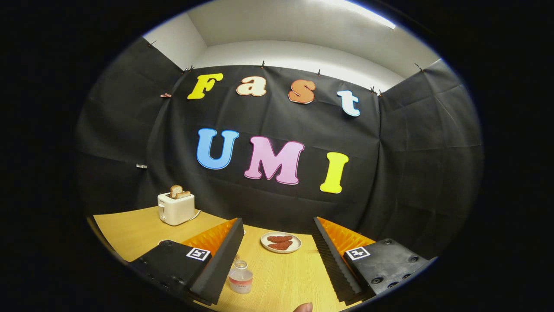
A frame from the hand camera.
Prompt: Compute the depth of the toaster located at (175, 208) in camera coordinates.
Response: 50.5 centimeters

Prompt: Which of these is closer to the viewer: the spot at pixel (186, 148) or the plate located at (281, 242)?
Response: The plate located at (281, 242)

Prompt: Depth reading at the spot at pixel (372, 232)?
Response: 69.5 centimeters

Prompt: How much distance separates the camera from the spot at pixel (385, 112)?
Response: 87.2 centimeters

